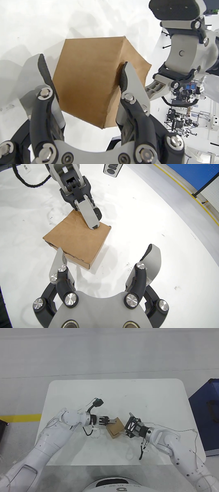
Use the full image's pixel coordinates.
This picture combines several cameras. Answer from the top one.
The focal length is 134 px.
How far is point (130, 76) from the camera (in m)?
0.109
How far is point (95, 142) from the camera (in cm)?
24.8
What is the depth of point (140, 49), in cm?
38.2
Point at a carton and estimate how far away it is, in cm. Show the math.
Pixel: (89, 83)
Endpoints: (67, 112), (120, 36)
Apparent size = sqrt((120 - 67)**2 + (112 - 36)**2) = 93 px
True size ~ 9.0 cm
Distance = focal length * true size / apparent size = 134 * 9.0 / 93 = 13.0 cm
